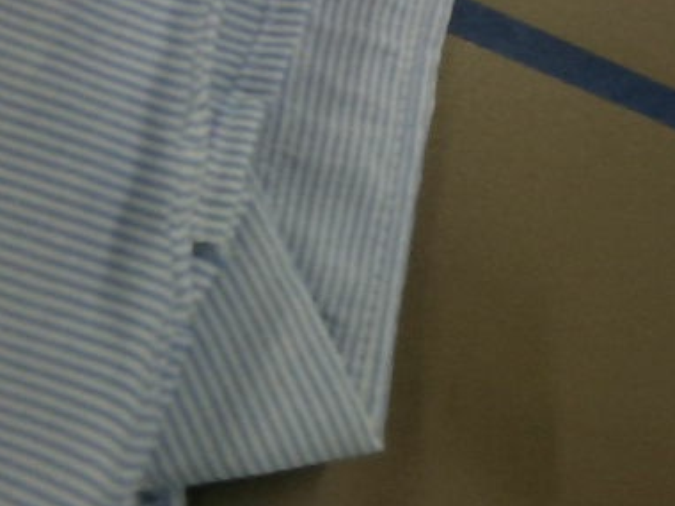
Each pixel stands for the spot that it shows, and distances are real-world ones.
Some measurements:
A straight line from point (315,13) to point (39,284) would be 7.6 centimetres long.
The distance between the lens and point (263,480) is 17.2 centimetres.
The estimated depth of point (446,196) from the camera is 18.3 centimetres.
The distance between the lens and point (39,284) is 14.8 centimetres.
